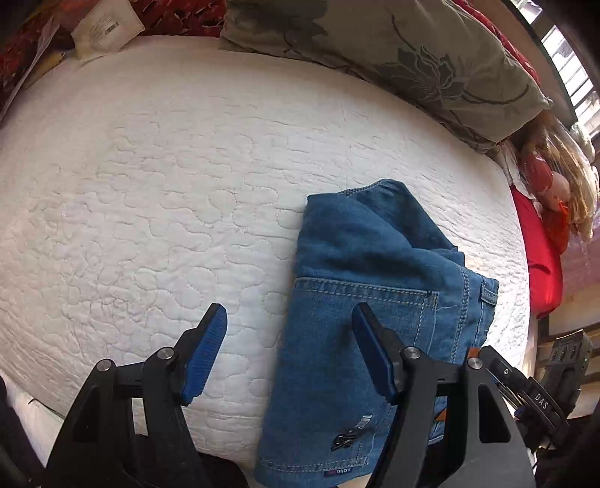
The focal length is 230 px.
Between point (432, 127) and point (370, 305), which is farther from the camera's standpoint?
point (432, 127)

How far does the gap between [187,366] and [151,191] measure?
15.0 centimetres

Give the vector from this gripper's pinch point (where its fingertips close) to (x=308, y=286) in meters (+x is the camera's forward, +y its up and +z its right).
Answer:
(0.006, 0.012, 0.010)

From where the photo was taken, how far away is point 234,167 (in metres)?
0.183

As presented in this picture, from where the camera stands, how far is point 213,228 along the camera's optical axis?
16.4cm

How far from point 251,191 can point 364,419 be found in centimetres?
18.8

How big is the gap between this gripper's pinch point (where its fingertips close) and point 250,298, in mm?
40

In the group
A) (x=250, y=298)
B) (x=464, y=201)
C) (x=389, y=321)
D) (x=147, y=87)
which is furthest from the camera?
(x=464, y=201)

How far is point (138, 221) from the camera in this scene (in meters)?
0.149

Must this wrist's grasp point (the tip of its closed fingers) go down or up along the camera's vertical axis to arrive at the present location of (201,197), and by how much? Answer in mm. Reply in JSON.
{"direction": "up", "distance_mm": 75}

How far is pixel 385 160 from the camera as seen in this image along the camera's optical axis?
0.237 m

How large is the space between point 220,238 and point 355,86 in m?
0.324

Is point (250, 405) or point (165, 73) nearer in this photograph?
point (250, 405)

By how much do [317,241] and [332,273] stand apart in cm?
2.3

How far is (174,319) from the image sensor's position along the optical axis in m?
0.138

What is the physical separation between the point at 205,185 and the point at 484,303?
27.2 cm

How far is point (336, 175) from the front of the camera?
20.7 centimetres

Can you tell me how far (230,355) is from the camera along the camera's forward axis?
0.143 meters

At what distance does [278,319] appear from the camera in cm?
15.8

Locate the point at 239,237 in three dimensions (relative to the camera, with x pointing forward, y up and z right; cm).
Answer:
(16.7, 0.8, -4.0)

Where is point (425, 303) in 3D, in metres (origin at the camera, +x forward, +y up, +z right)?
(0.131, -0.036, 0.088)

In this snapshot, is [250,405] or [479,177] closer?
[250,405]

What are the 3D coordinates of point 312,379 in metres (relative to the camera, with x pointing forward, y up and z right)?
(0.120, -0.077, 0.012)

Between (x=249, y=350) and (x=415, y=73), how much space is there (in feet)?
1.508

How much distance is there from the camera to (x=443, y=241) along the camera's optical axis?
20.2 centimetres

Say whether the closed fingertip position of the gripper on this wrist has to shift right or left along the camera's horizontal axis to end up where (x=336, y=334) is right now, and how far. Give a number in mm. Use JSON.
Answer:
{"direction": "right", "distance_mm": 26}

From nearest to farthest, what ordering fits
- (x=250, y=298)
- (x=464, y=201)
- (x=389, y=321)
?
(x=389, y=321) → (x=250, y=298) → (x=464, y=201)
